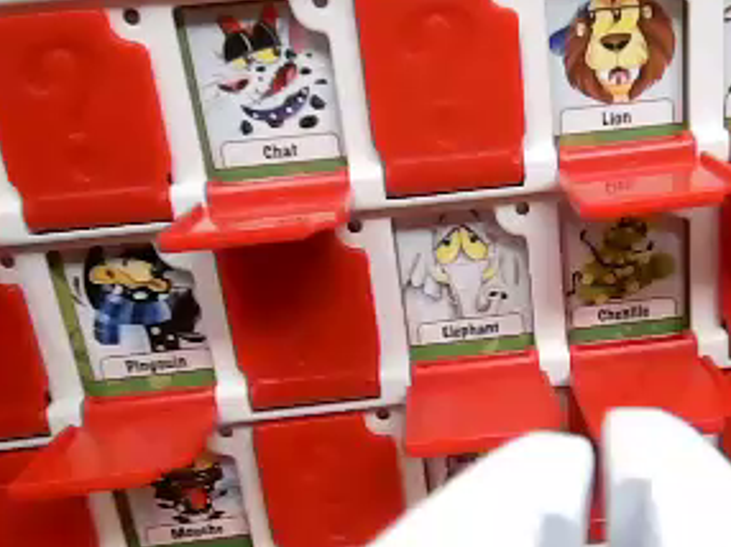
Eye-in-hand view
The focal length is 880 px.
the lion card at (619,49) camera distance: 16 centimeters
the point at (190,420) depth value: 17 centimeters
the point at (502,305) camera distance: 18 centimeters
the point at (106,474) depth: 15 centimeters
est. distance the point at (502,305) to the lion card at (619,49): 5 centimeters
